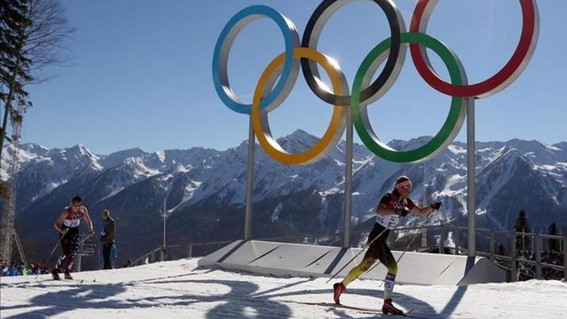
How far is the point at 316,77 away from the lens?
15570 millimetres

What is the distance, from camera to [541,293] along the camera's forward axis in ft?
34.3

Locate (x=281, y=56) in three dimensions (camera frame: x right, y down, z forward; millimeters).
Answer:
(-44, -2938, 16125)

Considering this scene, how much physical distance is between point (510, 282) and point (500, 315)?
12.4 feet

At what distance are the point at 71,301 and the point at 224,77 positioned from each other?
10603mm

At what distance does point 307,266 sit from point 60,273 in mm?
5827

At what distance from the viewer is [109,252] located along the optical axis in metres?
16.9

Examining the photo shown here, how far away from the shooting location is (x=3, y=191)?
2650 cm

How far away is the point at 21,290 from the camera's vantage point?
30.2 ft

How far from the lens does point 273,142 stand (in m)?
16.1

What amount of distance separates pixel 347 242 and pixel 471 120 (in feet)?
14.3

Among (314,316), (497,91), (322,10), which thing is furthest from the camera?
(322,10)

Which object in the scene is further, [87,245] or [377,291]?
[87,245]

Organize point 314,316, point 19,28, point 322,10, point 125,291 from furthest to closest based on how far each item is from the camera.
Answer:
1. point 19,28
2. point 322,10
3. point 125,291
4. point 314,316

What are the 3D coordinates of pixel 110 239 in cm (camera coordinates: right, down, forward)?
(-505, 234, 1662)

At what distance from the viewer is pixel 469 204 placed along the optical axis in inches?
497

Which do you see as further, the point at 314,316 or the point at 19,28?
the point at 19,28

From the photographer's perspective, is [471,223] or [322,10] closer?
[471,223]

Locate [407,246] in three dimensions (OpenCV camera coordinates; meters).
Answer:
(2.22, 1.55, 10.14)

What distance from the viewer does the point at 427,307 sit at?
883cm

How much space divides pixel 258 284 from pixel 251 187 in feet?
18.3

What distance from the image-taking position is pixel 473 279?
11648mm

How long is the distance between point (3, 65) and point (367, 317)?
80.2 ft
